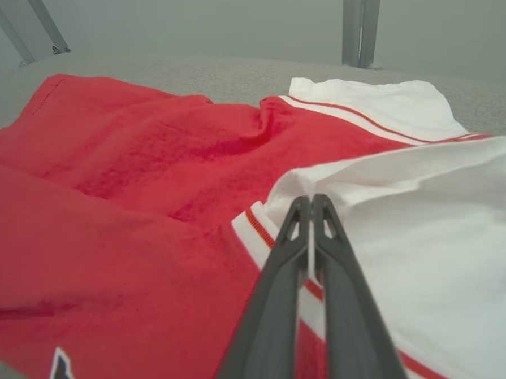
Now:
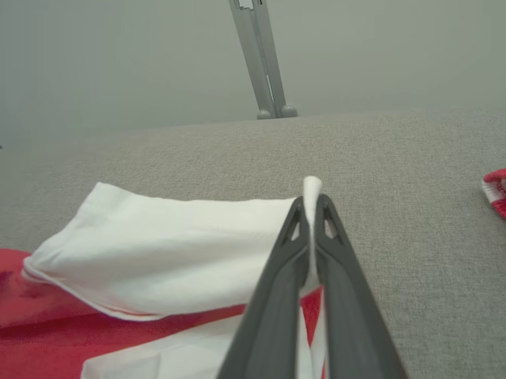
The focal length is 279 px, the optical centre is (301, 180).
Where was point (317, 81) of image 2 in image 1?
[417, 42]
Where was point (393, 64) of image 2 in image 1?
out of view
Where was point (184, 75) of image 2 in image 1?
[270, 8]
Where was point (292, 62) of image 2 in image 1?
[395, 15]
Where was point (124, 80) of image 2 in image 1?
[206, 3]
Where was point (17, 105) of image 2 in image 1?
[93, 12]
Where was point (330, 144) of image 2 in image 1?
[467, 113]
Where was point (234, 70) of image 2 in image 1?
[326, 12]
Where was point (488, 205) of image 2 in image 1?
out of view
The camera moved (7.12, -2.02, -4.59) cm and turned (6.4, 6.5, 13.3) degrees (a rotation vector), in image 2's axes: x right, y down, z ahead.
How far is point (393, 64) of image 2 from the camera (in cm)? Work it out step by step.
In image 1: out of view, so can't triangulate
Depth ~ 61.9 cm
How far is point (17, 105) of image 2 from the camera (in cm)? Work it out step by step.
In image 1: (93, 12)
Lens distortion: too large to triangulate
Depth ~ 81.1 cm
